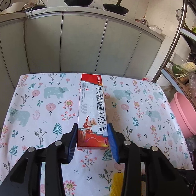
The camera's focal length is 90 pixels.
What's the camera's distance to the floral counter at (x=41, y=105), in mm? 179
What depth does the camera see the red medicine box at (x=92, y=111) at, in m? 0.127
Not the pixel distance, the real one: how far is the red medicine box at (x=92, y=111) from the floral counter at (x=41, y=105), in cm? 13.0
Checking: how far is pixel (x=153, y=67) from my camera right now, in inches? 42.3
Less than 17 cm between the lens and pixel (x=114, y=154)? yes
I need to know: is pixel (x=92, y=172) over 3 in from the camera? yes
